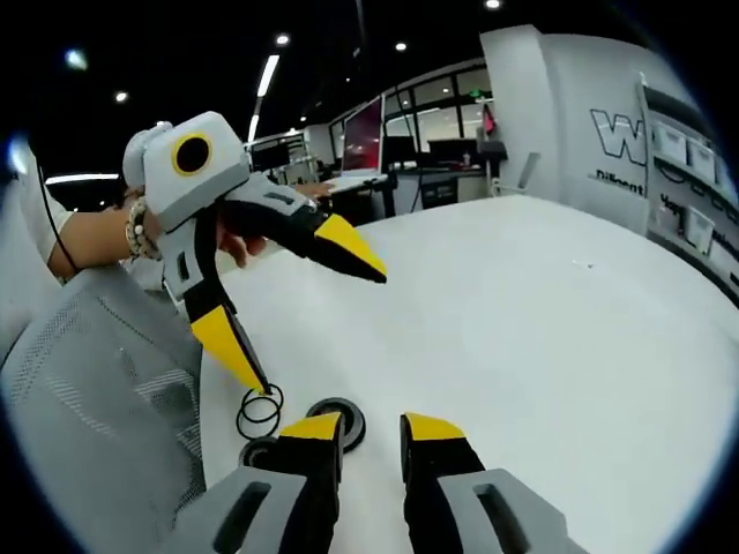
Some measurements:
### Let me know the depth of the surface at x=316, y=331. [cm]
26.4 centimeters.

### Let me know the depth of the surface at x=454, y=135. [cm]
279.4 centimeters.

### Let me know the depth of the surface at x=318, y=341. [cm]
25.1 centimeters.

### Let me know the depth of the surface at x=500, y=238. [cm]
44.3 centimeters.

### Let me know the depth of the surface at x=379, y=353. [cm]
22.5 centimeters.

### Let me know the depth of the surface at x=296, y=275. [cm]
40.1 centimeters.

